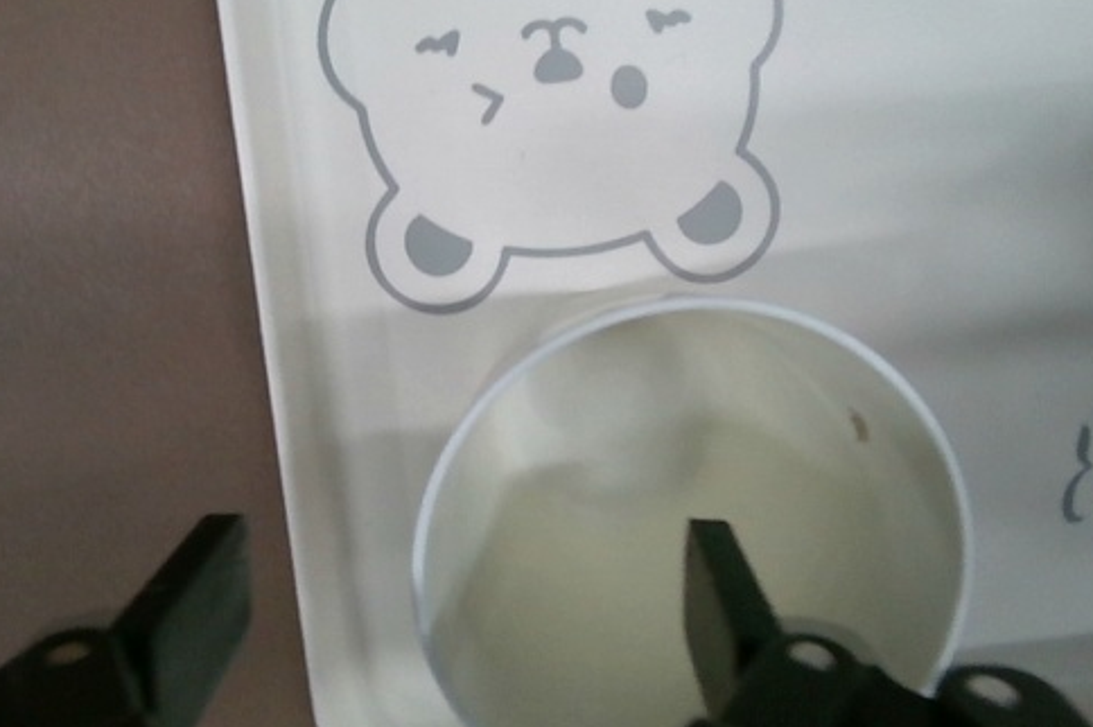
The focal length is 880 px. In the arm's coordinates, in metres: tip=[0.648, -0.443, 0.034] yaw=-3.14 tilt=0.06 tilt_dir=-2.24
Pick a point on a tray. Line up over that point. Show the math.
Tray: at (861, 55)
Spot straight below the gripper: (464, 577)
Error right in the picture ≈ 0.091 m
Error up in the picture ≈ 0.102 m
Picture right, in the arm's axes = (cos(yaw), sin(yaw)) = (cos(-3.14), sin(-3.14)) = (-1.000, -0.002)
Picture up, in the arm's axes = (-sin(yaw), cos(yaw)) = (0.002, -1.000)
Move = error right × picture right + error up × picture up = 0.091 × (-1.000, -0.002) + 0.102 × (0.002, -1.000) = (-0.091, -0.102) m
New position = tip + move = (0.648, -0.443) + (-0.091, -0.102) = (0.557, -0.545) m
Distance to move = √((-0.091)² + (-0.102)²) = 0.137 m
Lined up already (within 0.02 m)? 0.137 ≥ 0.02, so no
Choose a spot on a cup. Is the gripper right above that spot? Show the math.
Cup: at (671, 412)
Spot straight below the gripper: (464, 577)
Error right in the picture ≈ 0.046 m
Error up in the picture ≈ 0.023 m
Picture right, in the arm's axes = (cos(yaw), sin(yaw)) = (cos(-3.14), sin(-3.14)) = (-1.000, -0.002)
Picture up, in the arm's axes = (-sin(yaw), cos(yaw)) = (0.002, -1.000)
Move = error right × picture right + error up × picture up = 0.046 × (-1.000, -0.002) + 0.023 × (0.002, -1.000) = (-0.046, -0.023) m
New position = tip + move = (0.648, -0.443) + (-0.046, -0.023) = (0.602, -0.466) m
Distance to move = √((-0.046)² + (-0.023)²) = 0.051 m
Lined up (within 0.02 m)? 0.051 ≥ 0.02, so no
